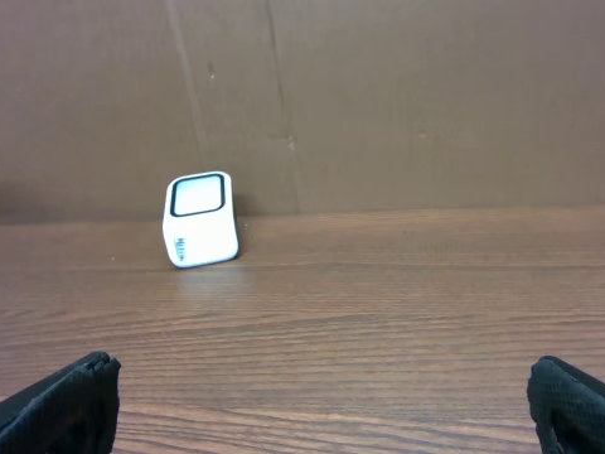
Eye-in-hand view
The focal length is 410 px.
the surface at 203,419 depth (from camera): 32.1 cm
d(the surface at 203,419, the surface at 313,110): 42.4 cm
the surface at 313,110 camera distance: 58.8 cm
Euclidean distance the surface at 386,392 to the surface at 479,322: 12.1 cm
camera range gap the surface at 435,203 over the surface at 386,392: 29.0 cm
